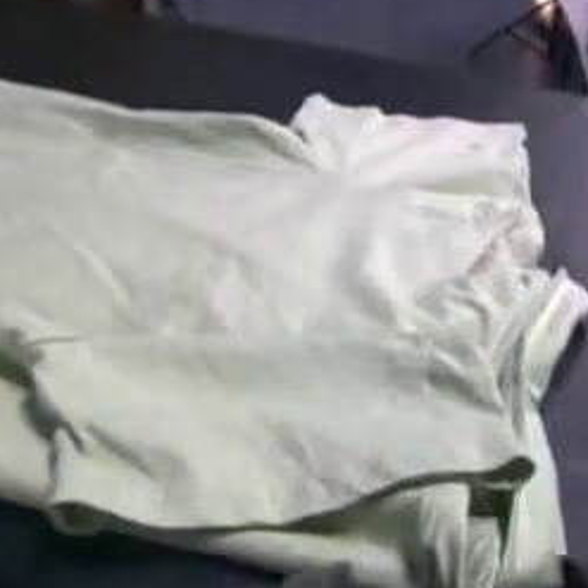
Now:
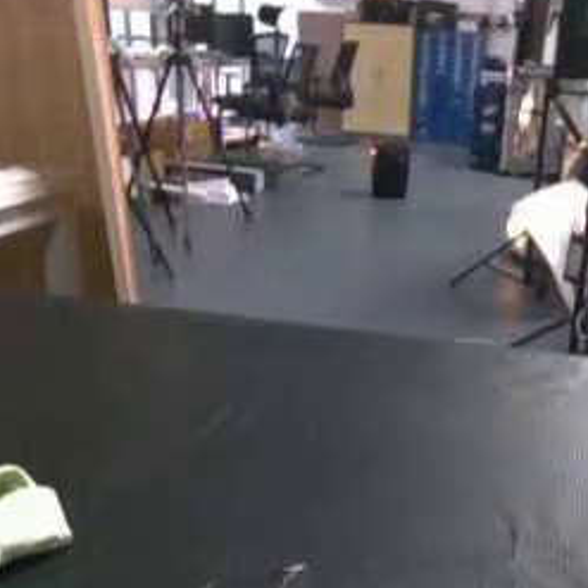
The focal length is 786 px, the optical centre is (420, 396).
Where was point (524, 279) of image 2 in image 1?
[548, 53]
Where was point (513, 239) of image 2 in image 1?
[540, 5]
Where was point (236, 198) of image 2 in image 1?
out of view
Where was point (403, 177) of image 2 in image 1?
out of view
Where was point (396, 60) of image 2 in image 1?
out of view
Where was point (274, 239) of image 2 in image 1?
out of view
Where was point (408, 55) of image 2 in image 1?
out of view
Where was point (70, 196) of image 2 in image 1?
out of view
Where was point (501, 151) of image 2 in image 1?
out of view
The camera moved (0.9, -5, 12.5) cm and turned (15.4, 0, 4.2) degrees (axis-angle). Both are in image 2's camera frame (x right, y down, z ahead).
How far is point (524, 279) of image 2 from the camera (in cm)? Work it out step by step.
In image 1: (548, 53)
Lens distortion: small
With the camera's turn undone = (548, 53) rotated by (-15.4, 0, -4.2) degrees = (522, 275)
Parallax in y = 275 - 279 = -4 px, too small to triangulate
Depth ≈ 362.8 cm
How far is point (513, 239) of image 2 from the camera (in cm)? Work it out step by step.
In image 1: (540, 5)
Lens distortion: small
With the camera's turn undone = (540, 5) rotated by (-15.4, 0, -4.2) degrees = (510, 236)
Parallax in x = 510 - 513 = -3 px, too small to triangulate
Depth ≈ 378.7 cm
